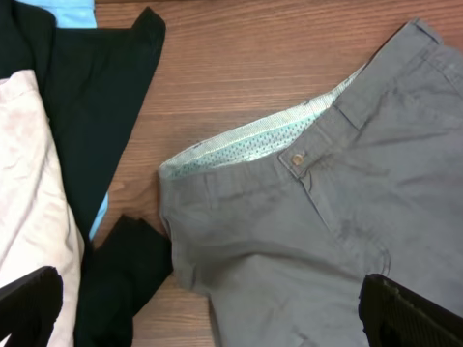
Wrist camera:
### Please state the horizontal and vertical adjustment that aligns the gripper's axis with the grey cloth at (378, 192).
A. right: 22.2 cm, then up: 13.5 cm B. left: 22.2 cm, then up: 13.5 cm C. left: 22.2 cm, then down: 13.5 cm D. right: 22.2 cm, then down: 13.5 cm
D

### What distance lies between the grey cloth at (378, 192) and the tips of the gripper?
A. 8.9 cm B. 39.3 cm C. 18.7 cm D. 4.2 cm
B

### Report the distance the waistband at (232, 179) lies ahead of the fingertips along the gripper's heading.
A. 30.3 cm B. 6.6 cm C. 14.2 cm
A

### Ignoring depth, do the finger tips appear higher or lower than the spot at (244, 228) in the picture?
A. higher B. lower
B

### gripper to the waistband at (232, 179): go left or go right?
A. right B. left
A

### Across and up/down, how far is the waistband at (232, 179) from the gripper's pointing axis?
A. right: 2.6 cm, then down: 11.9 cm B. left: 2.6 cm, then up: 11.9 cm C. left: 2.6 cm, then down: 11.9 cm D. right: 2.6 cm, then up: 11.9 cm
A

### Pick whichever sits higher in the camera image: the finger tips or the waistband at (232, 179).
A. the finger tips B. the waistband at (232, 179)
B

